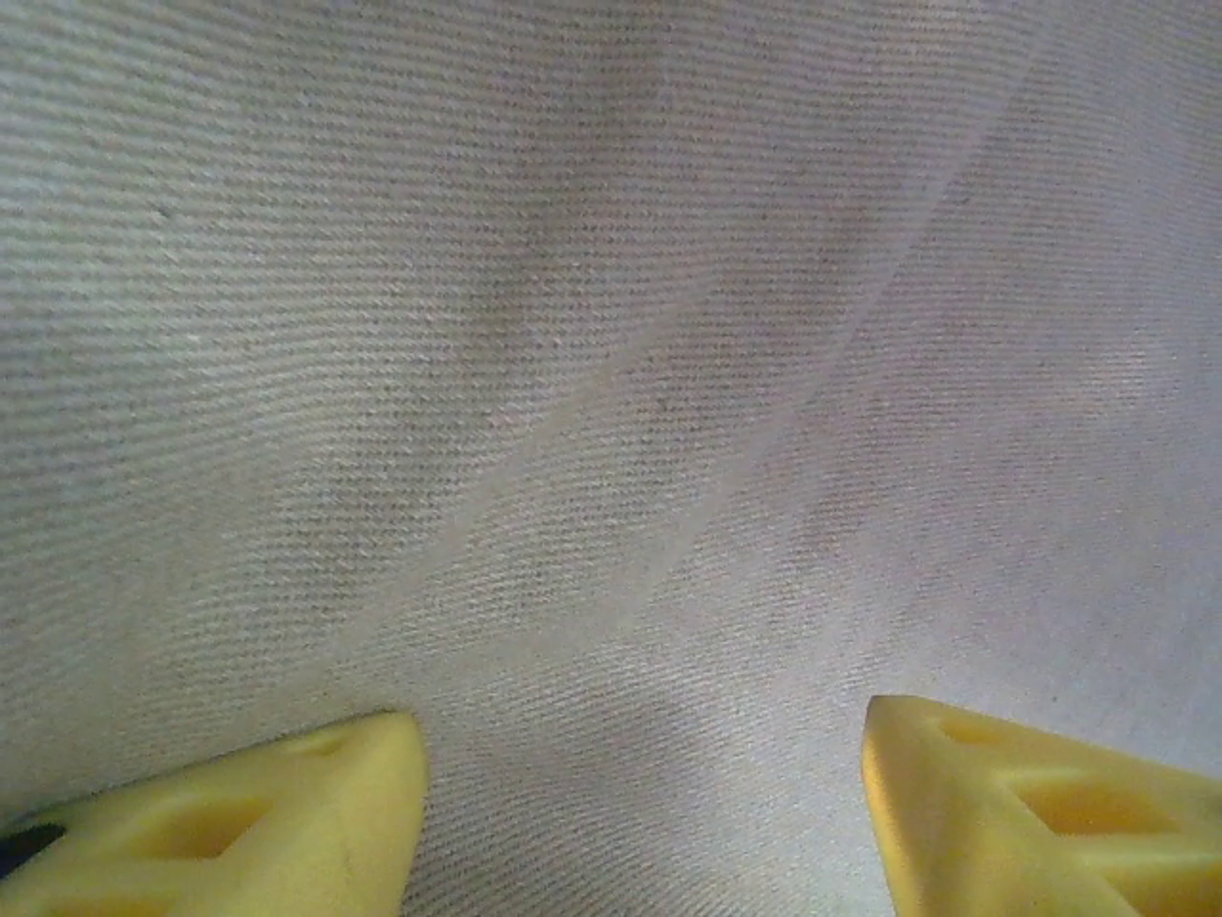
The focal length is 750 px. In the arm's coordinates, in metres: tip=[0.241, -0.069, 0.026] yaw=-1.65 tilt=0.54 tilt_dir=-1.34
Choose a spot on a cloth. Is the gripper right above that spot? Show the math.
Cloth: at (631, 386)
Spot straight below the gripper: (577, 681)
Gap right in the image ≈ 0.009 m
Gap up in the image ≈ 0.041 m
Image right, in the arm's axes = (cos(yaw), sin(yaw)) = (cos(-1.65), sin(-1.65)) = (-0.079, -0.997)
Image up, in the arm's axes = (-sin(yaw), cos(yaw)) = (0.997, -0.079)
Move = gap right × image right + gap up × image up = 0.009 × (-0.079, -0.997) + 0.041 × (0.997, -0.079) = (0.040, -0.012) m
Target = tip + move = (0.241, -0.069) + (0.040, -0.012) = (0.281, -0.081) m
Distance to move = √(0.040² + (-0.012)²) = 0.042 m
Lined up (within 0.02 m)? 0.042 ≥ 0.02, so no
